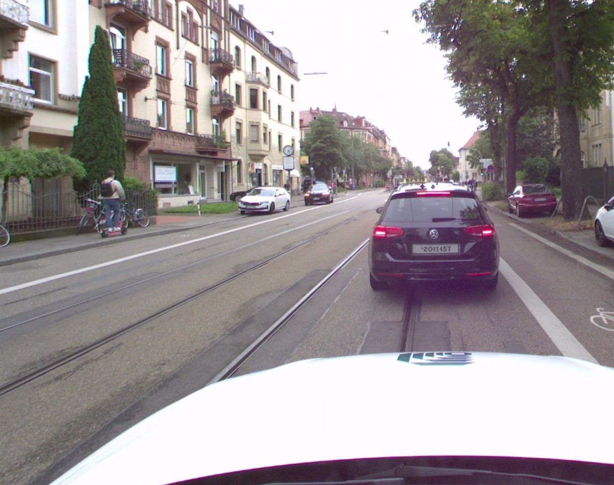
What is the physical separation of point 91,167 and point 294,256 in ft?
37.7

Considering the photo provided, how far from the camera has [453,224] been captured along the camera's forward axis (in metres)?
5.40

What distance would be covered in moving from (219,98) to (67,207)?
699 inches

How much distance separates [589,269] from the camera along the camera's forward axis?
7.06m

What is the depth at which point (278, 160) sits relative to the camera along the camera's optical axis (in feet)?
176

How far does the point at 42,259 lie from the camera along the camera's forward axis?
41.4ft

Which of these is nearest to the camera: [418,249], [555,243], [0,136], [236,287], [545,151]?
[418,249]

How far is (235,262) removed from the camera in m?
9.94

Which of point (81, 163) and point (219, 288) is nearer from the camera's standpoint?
point (219, 288)

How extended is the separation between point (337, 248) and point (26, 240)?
9279 mm

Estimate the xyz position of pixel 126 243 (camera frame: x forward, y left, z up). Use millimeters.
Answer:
(15177, 4931, 86)

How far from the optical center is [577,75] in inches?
499

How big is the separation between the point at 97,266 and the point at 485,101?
29233 mm

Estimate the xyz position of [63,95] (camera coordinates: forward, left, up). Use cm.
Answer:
(2461, 1102, 702)

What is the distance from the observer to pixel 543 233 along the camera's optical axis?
12.2 meters

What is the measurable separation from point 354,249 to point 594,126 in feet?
115

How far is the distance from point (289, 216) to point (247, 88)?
2503 centimetres

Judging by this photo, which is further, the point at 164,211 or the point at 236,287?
the point at 164,211

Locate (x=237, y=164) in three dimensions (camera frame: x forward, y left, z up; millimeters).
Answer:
(44438, 5863, 7221)

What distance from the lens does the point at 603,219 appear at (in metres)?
8.91

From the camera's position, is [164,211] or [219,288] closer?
[219,288]

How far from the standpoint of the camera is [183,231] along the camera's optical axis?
1904 cm

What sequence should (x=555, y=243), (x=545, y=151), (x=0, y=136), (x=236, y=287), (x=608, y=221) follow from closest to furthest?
(x=236, y=287) → (x=608, y=221) → (x=555, y=243) → (x=0, y=136) → (x=545, y=151)
